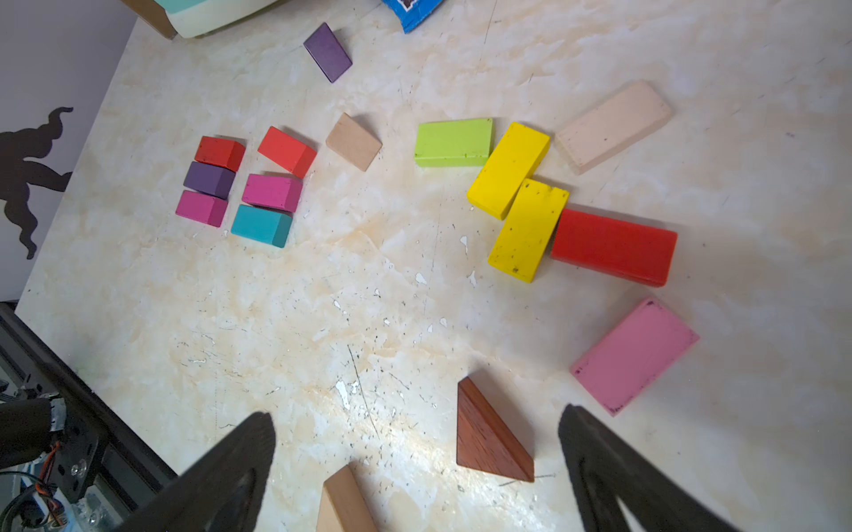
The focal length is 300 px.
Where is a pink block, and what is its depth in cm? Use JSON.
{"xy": [649, 340], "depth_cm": 16.3}
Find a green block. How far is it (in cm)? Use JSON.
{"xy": [451, 142], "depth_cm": 23.2}
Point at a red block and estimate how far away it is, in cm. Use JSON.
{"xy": [625, 250], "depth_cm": 17.6}
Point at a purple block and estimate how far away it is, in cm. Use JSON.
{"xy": [324, 47], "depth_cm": 29.8}
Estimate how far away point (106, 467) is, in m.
0.318
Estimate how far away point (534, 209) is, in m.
0.199
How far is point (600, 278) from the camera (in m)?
0.191
